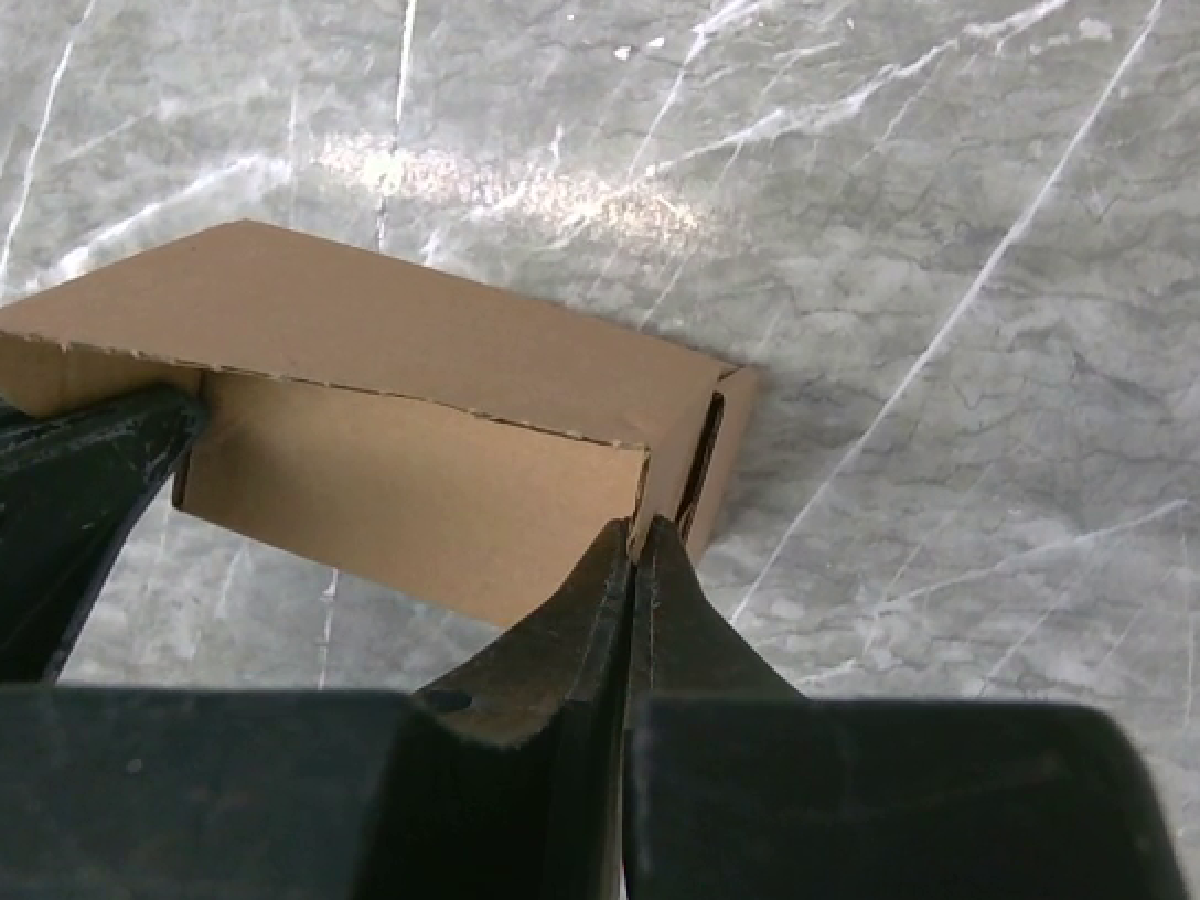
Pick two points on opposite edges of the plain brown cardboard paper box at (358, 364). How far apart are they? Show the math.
Real size ~ 6.7 cm
Endpoints: (298, 551), (394, 258)
Size in the image = sqrt((394 - 298)**2 + (551 - 258)**2) = 308 px
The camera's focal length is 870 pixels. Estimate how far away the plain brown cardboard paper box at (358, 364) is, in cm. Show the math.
Distance from the camera = focal length * real size / size in the image = 870 * 6.7 / 308 = 18.9 cm
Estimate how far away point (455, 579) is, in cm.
18.1
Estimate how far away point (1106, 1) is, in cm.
23.3
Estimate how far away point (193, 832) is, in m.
0.030
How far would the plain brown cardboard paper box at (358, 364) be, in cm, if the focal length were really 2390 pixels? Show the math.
Distance from the camera = focal length * real size / size in the image = 2390 * 6.7 / 308 = 52.0 cm
